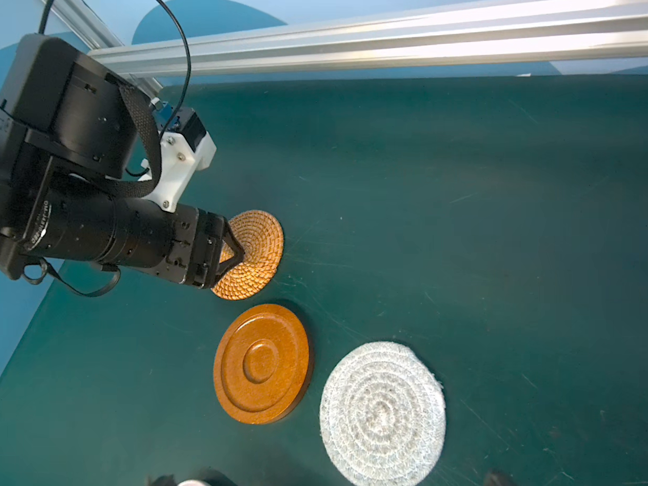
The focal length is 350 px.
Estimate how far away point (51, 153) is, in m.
0.210
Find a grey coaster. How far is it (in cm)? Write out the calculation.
Location: (384, 402)
Edge pixels: (319, 417), (445, 417)
Size in the image = 445 − 319 = 126 px
Actual size ≈ 10.3 cm
Distance = focal length × actual size ÷ size in the image = 350 × 10.3 ÷ 126 = 28.6 cm
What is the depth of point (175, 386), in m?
0.393
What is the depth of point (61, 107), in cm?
21.0
